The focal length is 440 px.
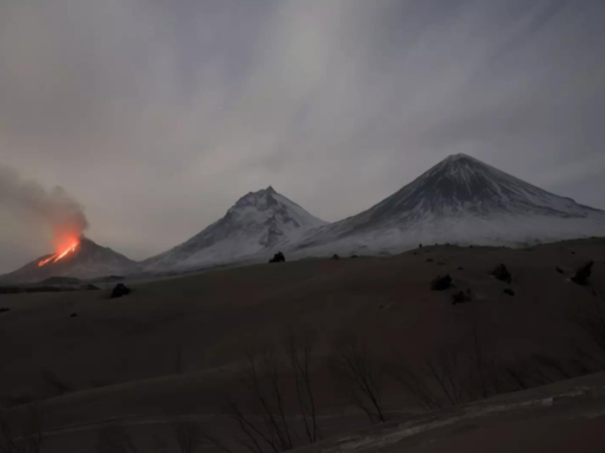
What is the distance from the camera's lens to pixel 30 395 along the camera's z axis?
14.8 metres

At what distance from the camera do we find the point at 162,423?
9975 millimetres

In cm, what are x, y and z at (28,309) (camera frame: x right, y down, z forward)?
(-1689, 513, 2620)

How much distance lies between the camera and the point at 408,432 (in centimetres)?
457

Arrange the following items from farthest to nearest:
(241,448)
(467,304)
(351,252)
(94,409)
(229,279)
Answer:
(351,252)
(229,279)
(467,304)
(94,409)
(241,448)

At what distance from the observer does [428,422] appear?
15.9ft

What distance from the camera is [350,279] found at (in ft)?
84.6

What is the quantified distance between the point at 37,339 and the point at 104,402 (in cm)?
1147

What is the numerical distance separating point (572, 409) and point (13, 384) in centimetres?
1777

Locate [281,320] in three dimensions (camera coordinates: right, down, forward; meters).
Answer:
(-1.05, 4.45, 21.04)

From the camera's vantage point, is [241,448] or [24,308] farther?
[24,308]

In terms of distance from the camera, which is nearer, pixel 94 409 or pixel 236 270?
pixel 94 409

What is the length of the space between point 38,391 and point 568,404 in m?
16.6

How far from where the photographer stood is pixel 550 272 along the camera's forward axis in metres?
23.0

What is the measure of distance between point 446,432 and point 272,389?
27.5ft

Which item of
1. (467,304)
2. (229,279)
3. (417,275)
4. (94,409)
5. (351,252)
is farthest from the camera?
(351,252)

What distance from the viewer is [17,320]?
23.8m

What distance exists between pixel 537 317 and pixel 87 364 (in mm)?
18127

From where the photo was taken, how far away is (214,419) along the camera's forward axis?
33.9 ft

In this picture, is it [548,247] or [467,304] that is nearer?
[467,304]

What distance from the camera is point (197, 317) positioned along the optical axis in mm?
22702

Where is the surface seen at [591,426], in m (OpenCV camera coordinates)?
(2.11, 1.47, 3.43)

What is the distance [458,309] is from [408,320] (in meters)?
2.22
